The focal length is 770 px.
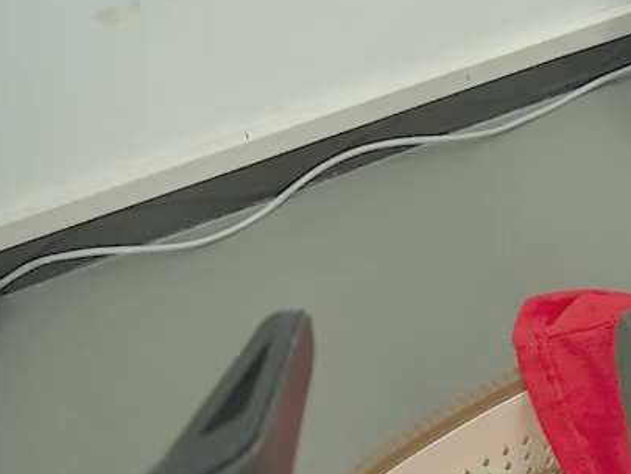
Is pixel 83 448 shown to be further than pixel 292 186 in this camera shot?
No

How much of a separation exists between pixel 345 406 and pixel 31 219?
0.285m

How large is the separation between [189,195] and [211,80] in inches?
3.91

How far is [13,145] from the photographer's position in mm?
584

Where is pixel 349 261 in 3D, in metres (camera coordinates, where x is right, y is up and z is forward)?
(0.027, -0.019, 0.593)

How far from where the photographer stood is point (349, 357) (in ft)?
1.751

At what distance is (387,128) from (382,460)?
1.246ft

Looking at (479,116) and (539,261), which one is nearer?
(539,261)

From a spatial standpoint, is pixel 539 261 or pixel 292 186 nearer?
pixel 539 261

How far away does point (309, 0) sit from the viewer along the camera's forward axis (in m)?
0.574

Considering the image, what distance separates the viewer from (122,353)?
58.1 centimetres

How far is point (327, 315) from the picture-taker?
56.2 cm

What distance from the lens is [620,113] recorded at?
0.642 m

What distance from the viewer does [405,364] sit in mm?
519

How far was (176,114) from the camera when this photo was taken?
0.606m

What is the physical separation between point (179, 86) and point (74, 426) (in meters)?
0.255

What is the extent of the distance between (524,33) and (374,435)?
0.369 metres

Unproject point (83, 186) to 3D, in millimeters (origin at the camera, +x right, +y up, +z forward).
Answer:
(-175, 37, 620)

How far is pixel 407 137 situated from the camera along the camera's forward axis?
0.657 m

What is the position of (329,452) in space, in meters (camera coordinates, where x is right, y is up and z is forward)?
(0.009, -0.140, 0.486)

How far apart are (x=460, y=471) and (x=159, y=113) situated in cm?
36.7
